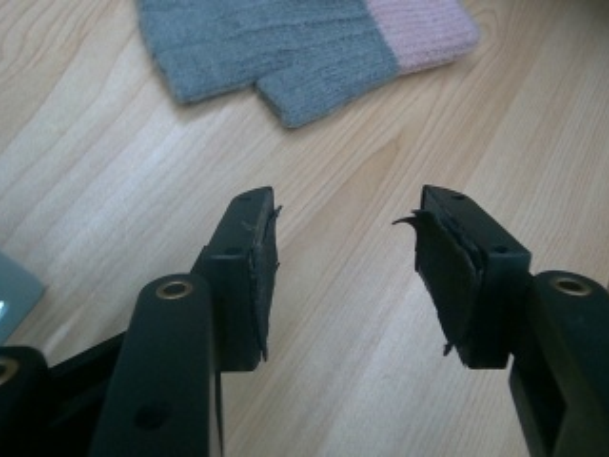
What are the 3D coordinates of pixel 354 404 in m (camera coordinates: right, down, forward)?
(0.019, 0.065, 0.151)

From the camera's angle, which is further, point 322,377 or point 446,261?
point 322,377

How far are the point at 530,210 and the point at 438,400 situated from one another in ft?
0.337

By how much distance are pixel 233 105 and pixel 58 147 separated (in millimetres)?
71

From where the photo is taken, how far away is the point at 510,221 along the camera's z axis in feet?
0.630

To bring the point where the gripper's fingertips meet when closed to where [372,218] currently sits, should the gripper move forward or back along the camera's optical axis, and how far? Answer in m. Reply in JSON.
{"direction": "forward", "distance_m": 0.070}

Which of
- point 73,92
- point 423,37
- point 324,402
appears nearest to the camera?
point 324,402

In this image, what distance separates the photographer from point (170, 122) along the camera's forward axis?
0.175m

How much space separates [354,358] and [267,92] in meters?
0.119

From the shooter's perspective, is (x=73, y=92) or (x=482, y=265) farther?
(x=73, y=92)

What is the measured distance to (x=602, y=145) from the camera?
0.725ft

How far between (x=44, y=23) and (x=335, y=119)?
13.1 cm

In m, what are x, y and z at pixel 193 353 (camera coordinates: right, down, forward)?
(-0.016, 0.018, 0.062)

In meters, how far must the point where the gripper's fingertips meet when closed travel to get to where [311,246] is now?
0.062

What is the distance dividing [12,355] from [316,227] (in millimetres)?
121

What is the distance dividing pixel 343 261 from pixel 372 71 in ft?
0.313

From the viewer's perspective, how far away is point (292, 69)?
0.189 meters

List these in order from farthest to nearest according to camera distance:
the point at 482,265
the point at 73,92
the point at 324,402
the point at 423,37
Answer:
the point at 423,37
the point at 73,92
the point at 324,402
the point at 482,265

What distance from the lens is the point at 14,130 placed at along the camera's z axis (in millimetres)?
161

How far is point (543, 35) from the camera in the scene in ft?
0.793

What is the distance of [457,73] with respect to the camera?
0.712 feet

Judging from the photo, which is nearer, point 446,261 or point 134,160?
point 446,261

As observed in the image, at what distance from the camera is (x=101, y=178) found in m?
0.161

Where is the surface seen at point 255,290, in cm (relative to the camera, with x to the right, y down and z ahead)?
(-1.0, 1.2, 8.4)

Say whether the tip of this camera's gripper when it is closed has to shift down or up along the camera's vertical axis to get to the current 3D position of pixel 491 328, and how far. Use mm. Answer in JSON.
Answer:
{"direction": "down", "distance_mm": 24}

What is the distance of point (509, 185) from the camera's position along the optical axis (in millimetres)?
199

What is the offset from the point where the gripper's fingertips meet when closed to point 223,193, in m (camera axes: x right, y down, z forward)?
(-0.041, -0.010, 0.061)
